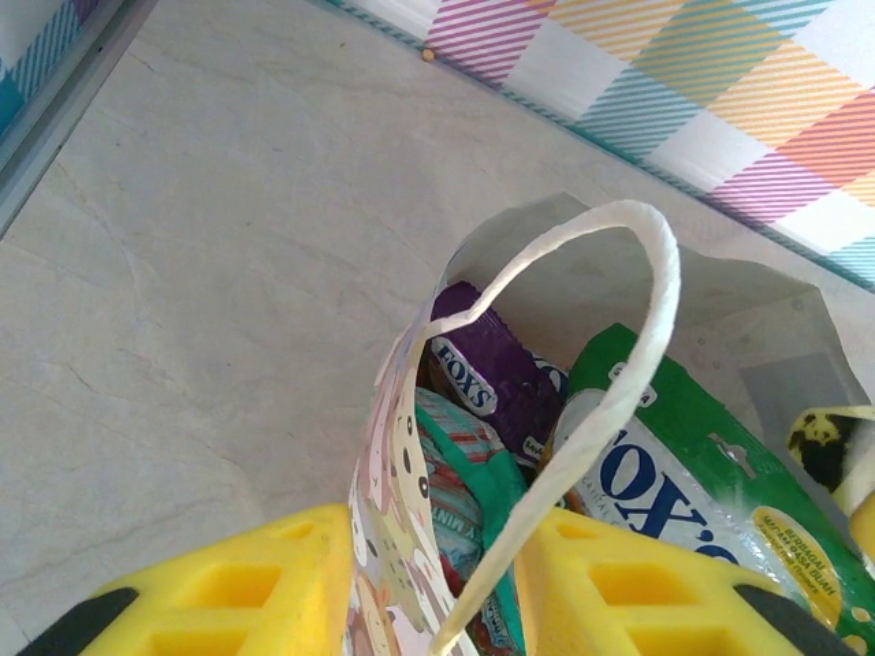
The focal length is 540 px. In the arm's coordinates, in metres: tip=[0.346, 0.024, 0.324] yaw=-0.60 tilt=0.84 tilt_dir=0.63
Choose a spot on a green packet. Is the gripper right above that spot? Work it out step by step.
Green packet: at (681, 477)
Where the gripper would land: (275, 518)
Gap right in the image ≈ 0.099 m
Gap up in the image ≈ 0.012 m
Image right, in the arm's axes = (cos(yaw), sin(yaw)) = (cos(-0.60), sin(-0.60)) = (0.825, -0.565)
Image up, in the arm's axes = (-sin(yaw), cos(yaw)) = (0.565, 0.825)
Move = gap right × image right + gap up × image up = 0.099 × (0.825, -0.565) + 0.012 × (0.565, 0.825) = (0.088, -0.046) m
Goal = tip + move = (0.346, 0.024) + (0.088, -0.046) = (0.434, -0.022) m
Distance to move = √(0.088² + (-0.046)²) = 0.099 m
Lined up (within 0.02 m)? 0.099 ≥ 0.02, so no
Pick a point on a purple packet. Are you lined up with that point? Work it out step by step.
Purple packet: at (481, 368)
Where the gripper would land: (275, 518)
Gap right in the image ≈ 0.072 m
Gap up in the image ≈ 0.066 m
Image right, in the arm's axes = (cos(yaw), sin(yaw)) = (cos(-0.60), sin(-0.60)) = (0.825, -0.565)
Image up, in the arm's axes = (-sin(yaw), cos(yaw)) = (0.565, 0.825)
Move = gap right × image right + gap up × image up = 0.072 × (0.825, -0.565) + 0.066 × (0.565, 0.825) = (0.097, 0.014) m
Goal = tip + move = (0.346, 0.024) + (0.097, 0.014) = (0.443, 0.038) m
Distance to move = √(0.097² + 0.014²) = 0.098 m
Lined up (within 0.02 m)? 0.098 ≥ 0.02, so no
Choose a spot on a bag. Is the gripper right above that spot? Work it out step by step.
Bag: at (743, 308)
Where the gripper would land: (275, 518)
Gap right in the image ≈ 0.168 m
Gap up in the image ≈ 0.085 m
Image right, in the arm's axes = (cos(yaw), sin(yaw)) = (cos(-0.60), sin(-0.60)) = (0.825, -0.565)
Image up, in the arm's axes = (-sin(yaw), cos(yaw)) = (0.565, 0.825)
Move = gap right × image right + gap up × image up = 0.168 × (0.825, -0.565) + 0.085 × (0.565, 0.825) = (0.187, -0.025) m
Goal = tip + move = (0.346, 0.024) + (0.187, -0.025) = (0.533, -0.001) m
Distance to move = √(0.187² + (-0.025)²) = 0.189 m
Lined up (within 0.02 m)? 0.189 ≥ 0.02, so no
